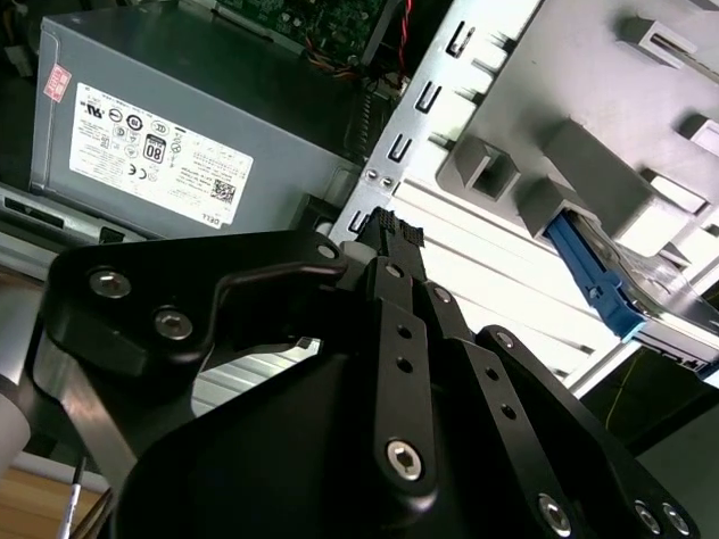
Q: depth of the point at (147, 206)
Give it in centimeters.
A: 21.5 cm
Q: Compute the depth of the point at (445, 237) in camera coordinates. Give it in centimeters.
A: 39.8 cm
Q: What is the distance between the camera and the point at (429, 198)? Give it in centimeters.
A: 37.8 cm
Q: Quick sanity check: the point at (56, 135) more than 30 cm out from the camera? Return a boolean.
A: false
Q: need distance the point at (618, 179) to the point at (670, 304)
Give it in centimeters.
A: 8.1 cm
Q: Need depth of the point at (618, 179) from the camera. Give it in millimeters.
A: 248 mm
